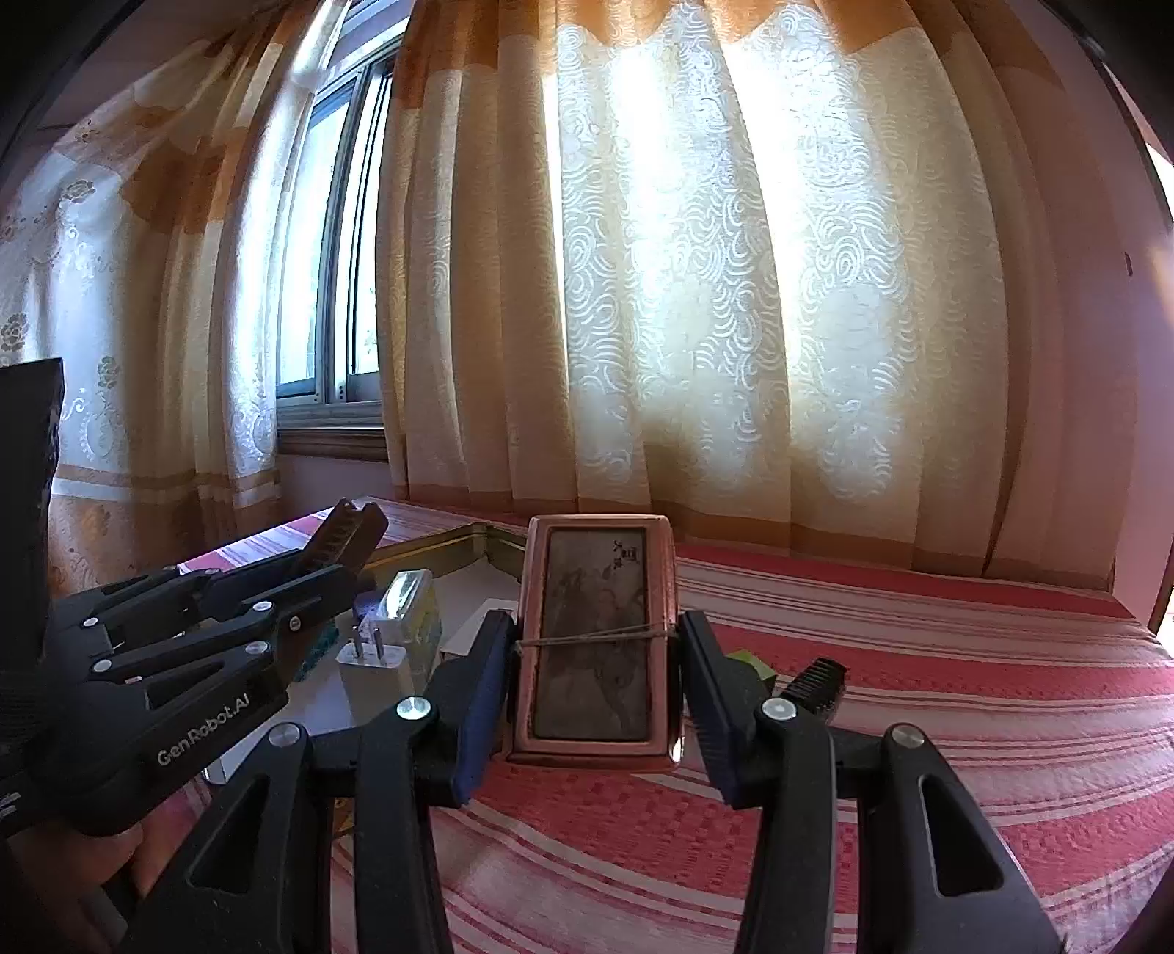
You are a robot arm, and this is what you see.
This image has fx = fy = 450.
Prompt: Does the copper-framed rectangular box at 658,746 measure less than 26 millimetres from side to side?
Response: no

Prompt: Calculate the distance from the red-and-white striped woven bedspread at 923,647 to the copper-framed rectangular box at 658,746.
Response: 318 millimetres

